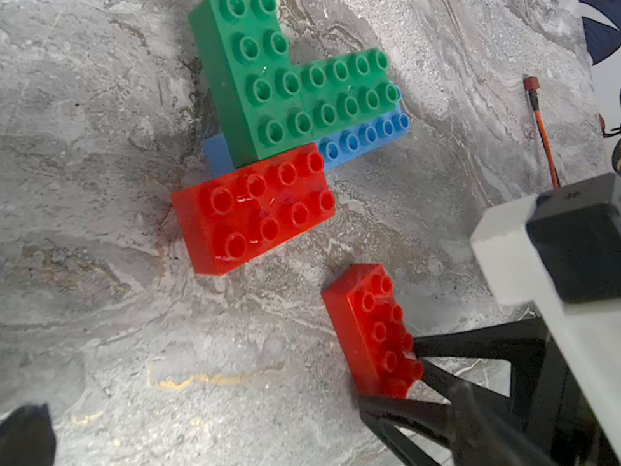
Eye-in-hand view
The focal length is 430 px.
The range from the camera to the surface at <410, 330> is 28 centimetres.
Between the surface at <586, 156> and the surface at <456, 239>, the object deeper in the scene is the surface at <586, 156>.
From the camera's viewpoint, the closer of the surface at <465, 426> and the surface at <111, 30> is the surface at <465, 426>.
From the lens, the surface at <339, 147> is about 22 centimetres away.
